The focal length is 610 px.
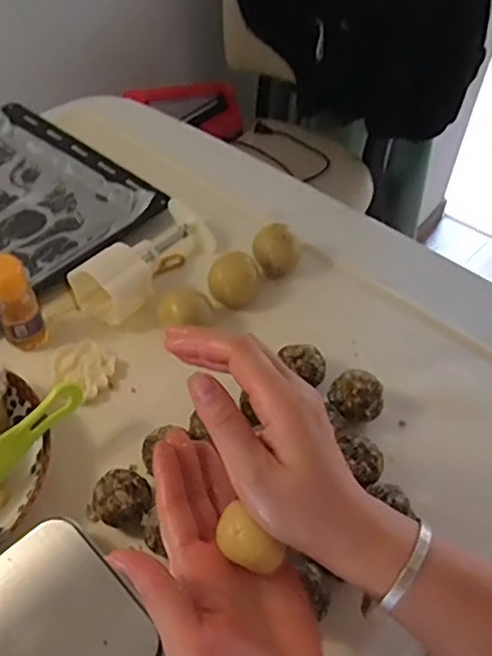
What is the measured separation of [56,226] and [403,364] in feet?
1.241

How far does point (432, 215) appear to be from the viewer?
1.553m

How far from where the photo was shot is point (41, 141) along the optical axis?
723mm

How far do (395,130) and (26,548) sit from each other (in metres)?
1.027

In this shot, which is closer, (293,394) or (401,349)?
(293,394)

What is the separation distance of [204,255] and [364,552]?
0.374 m

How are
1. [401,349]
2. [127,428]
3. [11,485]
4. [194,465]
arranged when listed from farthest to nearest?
[401,349]
[127,428]
[11,485]
[194,465]

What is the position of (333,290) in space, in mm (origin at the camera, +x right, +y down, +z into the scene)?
(82, -34, 582)

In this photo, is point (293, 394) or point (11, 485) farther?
point (11, 485)

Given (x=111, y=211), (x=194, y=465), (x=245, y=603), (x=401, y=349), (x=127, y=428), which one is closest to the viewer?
(x=245, y=603)

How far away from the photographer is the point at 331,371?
531 millimetres

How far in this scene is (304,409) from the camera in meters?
0.312

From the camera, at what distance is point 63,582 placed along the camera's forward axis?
14.45 inches

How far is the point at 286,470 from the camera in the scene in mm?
300

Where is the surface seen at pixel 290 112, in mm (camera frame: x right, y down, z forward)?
(91, -455, 1334)

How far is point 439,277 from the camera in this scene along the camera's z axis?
2.038 feet

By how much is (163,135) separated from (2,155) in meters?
0.195

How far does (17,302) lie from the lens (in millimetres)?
499

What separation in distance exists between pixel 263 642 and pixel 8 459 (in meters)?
0.254

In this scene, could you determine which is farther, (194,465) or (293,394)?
(194,465)

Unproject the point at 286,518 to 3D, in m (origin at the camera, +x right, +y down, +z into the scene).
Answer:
(0.020, 0.096, 0.304)

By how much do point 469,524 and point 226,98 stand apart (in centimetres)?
97.5

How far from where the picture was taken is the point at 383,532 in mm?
318
